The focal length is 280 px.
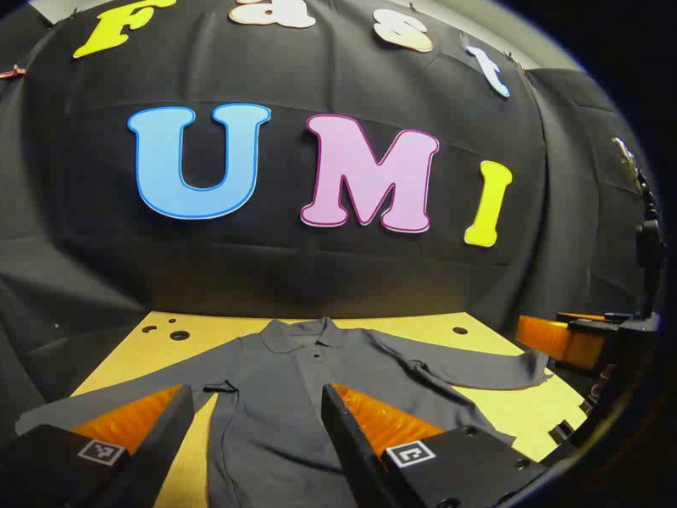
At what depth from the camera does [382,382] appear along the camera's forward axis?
0.463 meters

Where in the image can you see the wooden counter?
(497,410)

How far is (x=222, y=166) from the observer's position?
529 millimetres

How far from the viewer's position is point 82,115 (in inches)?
14.18

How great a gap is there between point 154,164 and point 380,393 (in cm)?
71.1

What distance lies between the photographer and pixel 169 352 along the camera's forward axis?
0.474 meters

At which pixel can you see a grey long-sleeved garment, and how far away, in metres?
[277,415], 0.349 metres

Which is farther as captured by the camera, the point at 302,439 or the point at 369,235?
the point at 369,235

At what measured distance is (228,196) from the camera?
55.3 cm

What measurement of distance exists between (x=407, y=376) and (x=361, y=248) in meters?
0.368

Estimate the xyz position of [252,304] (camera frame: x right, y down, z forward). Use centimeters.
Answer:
(-22.9, 15.8, 69.8)

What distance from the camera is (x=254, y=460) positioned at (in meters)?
0.250

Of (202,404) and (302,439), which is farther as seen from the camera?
(202,404)

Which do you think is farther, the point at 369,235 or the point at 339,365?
the point at 369,235

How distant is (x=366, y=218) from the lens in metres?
0.661

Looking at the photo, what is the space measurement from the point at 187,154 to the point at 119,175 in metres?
0.184

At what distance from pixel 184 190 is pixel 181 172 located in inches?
1.88

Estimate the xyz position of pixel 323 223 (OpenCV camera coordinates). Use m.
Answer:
(-0.034, -0.082, 0.642)

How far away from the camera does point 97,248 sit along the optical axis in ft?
1.653
